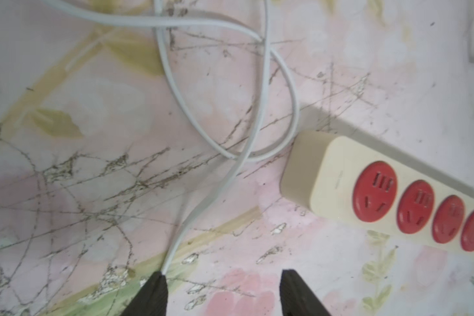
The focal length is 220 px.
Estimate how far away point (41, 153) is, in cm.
10.2
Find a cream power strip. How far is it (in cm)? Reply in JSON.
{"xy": [359, 189], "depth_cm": 13.2}
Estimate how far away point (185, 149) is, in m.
0.12
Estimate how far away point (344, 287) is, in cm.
19.0
